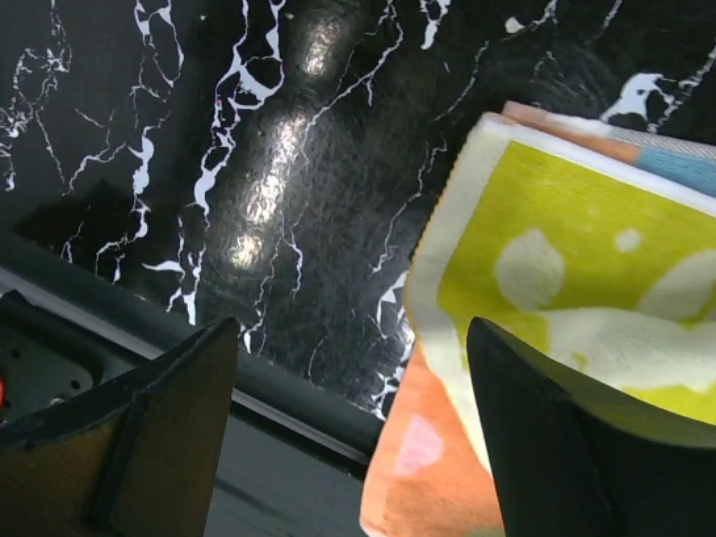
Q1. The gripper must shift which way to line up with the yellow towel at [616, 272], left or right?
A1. Right.

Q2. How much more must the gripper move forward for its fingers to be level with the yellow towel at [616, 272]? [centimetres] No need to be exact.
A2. 6cm.

